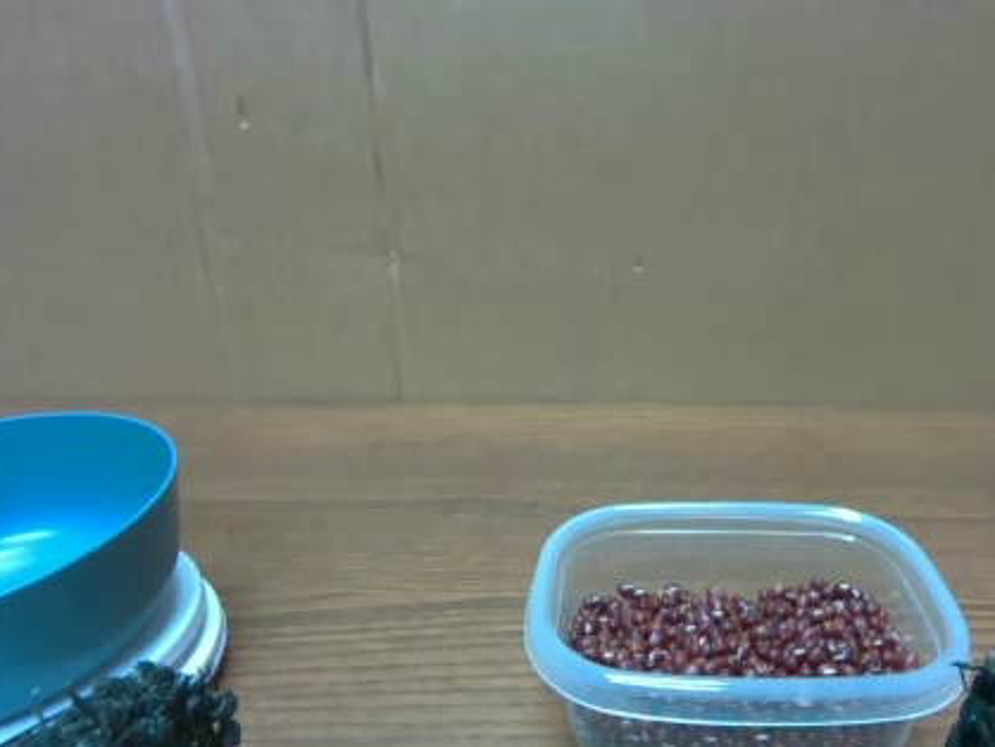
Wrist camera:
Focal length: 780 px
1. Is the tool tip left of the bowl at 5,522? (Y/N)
N
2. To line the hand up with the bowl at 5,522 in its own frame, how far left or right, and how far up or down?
28.4 cm to the left and 12.6 cm down
